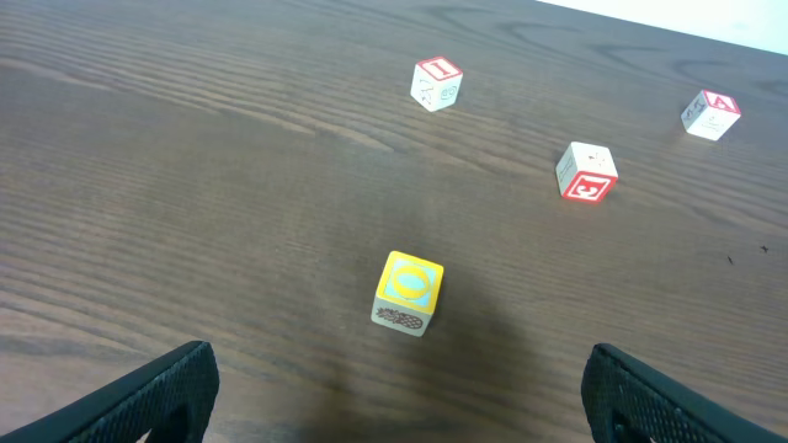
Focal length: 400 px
How far into the scene is the yellow block seen at (408, 293), counting from the camera?
That's 20.1 cm.

is the red block seen at (436, 84) thinner than 10 cm across
Return a boolean.
True

please estimate depth for the red block seen at (436, 84)
That's 32.3 cm.

Is the red-white block seen at (585, 171) more than 2 cm wide, edge to edge? Return a boolean.
True

